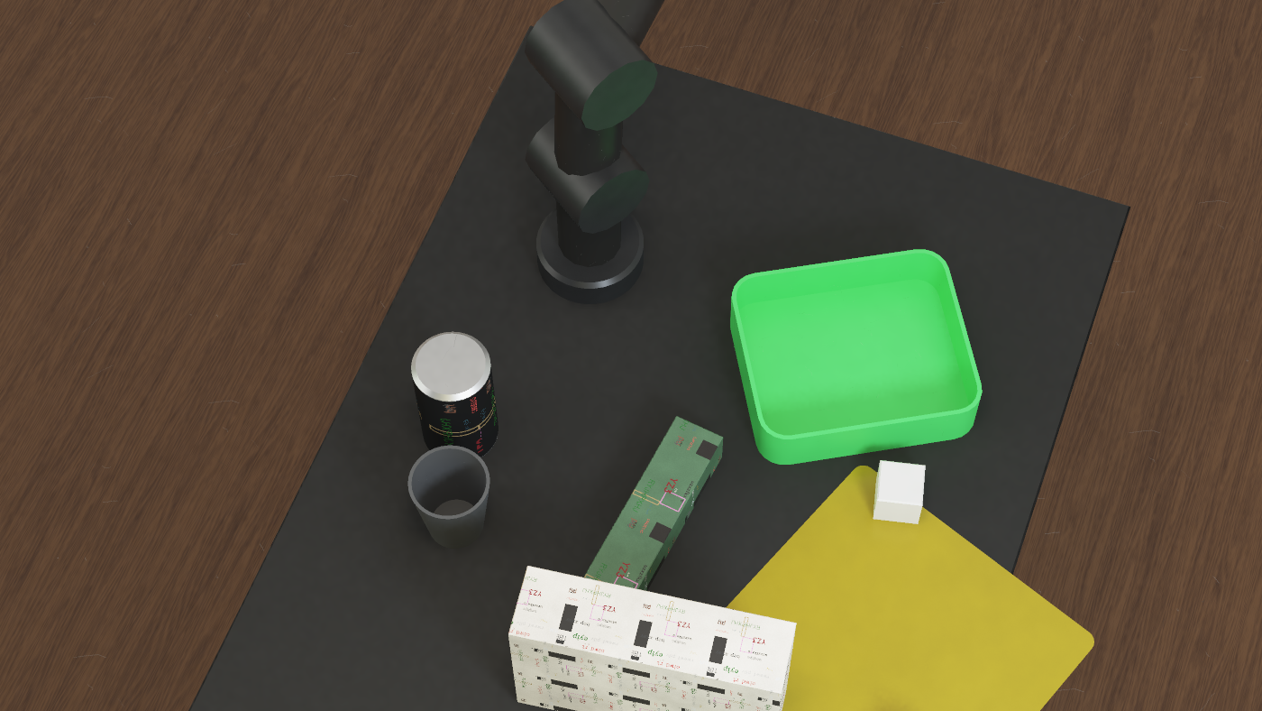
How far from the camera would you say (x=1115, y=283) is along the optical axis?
2.88 meters

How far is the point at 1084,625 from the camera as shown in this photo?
2647 mm

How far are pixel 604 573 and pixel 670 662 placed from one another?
170 millimetres

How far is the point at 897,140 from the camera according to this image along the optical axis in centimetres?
212.4

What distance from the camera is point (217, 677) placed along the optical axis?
1.86 meters

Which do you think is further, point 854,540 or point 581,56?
point 854,540

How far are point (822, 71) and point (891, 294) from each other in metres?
1.06

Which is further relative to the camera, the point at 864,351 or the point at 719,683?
the point at 864,351

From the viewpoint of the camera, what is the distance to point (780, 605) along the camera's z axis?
74.47 inches

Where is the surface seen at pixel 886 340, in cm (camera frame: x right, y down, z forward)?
(22.8, -1.3, 201.4)

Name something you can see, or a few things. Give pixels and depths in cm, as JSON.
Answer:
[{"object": "cup", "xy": [451, 494], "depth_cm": 193.0}, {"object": "can", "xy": [455, 392], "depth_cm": 185.4}]

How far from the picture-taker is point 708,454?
6.292 ft

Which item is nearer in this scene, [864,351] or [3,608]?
[864,351]

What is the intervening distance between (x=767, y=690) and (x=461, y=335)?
1.329 ft

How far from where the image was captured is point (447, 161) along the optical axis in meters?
2.97

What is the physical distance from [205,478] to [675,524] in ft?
3.34

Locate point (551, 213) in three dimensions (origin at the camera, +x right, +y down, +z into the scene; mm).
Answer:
(-72, -129, 2046)

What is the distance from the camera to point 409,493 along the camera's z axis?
1856 millimetres
